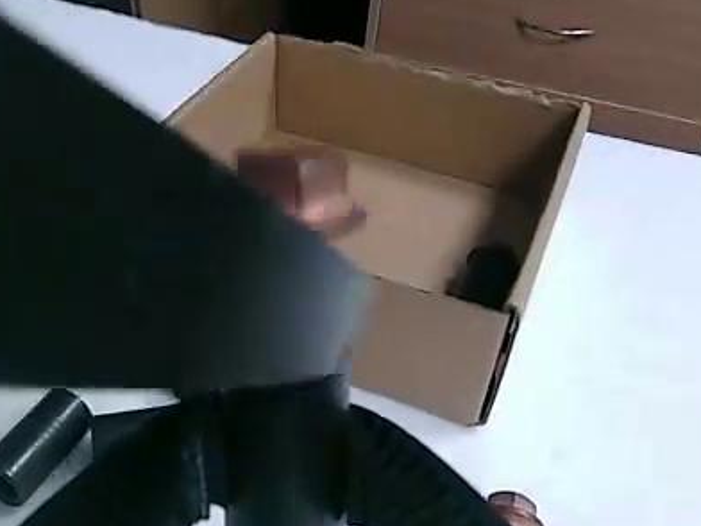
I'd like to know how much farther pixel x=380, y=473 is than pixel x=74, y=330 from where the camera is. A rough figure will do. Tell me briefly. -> About 5 centimetres further away.
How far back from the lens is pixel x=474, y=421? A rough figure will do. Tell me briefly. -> Approximately 28 centimetres.
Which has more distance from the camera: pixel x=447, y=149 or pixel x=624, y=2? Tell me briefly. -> Pixel x=624, y=2, I'd say.
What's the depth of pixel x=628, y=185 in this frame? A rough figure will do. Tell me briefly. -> Close to 42 centimetres.
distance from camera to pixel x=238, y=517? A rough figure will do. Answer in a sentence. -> Its depth is about 13 centimetres.
